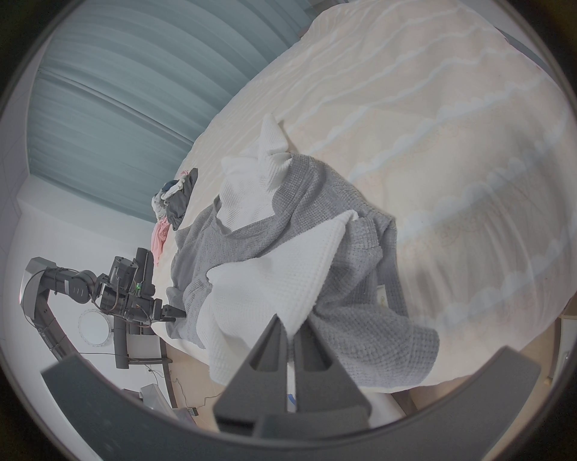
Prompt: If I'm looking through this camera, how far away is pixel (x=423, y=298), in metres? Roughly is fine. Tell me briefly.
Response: In camera coordinates, pixel (x=423, y=298) has a depth of 0.09 m.

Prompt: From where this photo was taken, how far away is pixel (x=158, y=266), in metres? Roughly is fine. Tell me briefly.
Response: From the lens, pixel (x=158, y=266) is about 0.70 m away.

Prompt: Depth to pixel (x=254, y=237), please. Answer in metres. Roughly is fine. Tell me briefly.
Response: Pixel (x=254, y=237) lies at roughly 0.23 m from the camera.

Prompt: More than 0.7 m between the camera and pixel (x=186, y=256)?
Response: no

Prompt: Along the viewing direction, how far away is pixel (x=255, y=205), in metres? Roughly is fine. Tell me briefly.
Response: The estimated depth of pixel (x=255, y=205) from the camera is 0.25 m.

